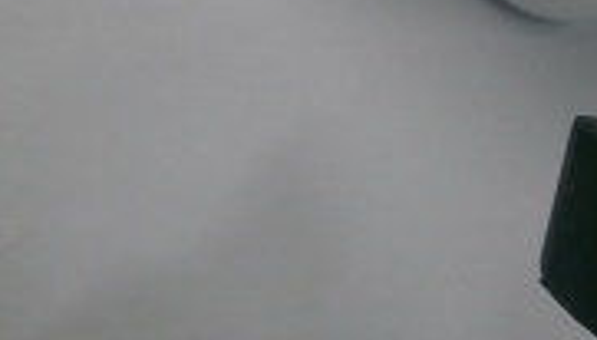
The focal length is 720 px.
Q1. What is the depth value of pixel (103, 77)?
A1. Around 0.147 m.

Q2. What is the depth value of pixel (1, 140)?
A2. Around 0.131 m.

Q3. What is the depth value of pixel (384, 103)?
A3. Around 0.173 m.

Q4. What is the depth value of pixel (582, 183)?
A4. Around 0.098 m.

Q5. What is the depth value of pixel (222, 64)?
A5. Around 0.161 m.

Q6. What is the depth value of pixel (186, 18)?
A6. Around 0.164 m.

